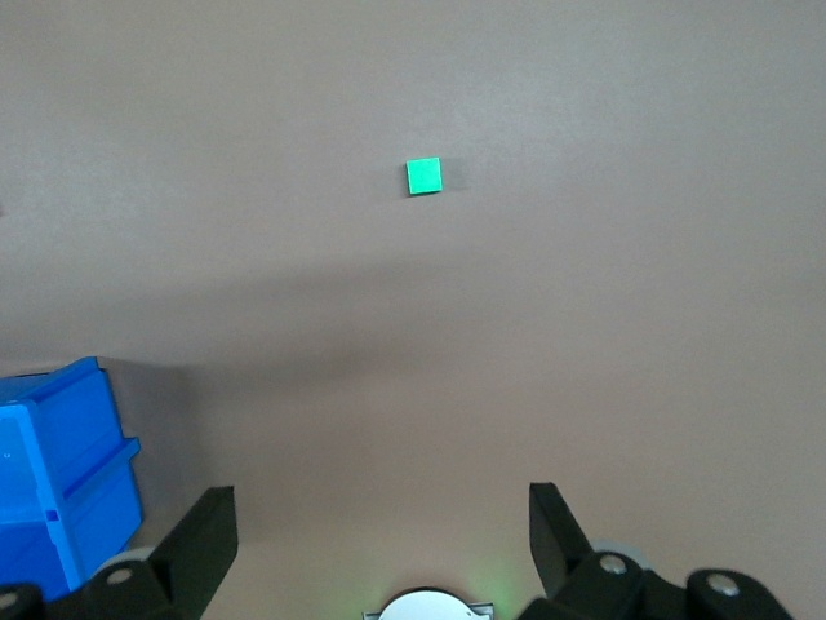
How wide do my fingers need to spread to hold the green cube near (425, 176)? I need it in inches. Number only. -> 1.4
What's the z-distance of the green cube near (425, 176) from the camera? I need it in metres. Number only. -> 0.533
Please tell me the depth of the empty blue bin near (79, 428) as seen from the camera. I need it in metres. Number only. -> 0.569
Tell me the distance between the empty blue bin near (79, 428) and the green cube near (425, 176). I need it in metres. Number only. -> 0.486
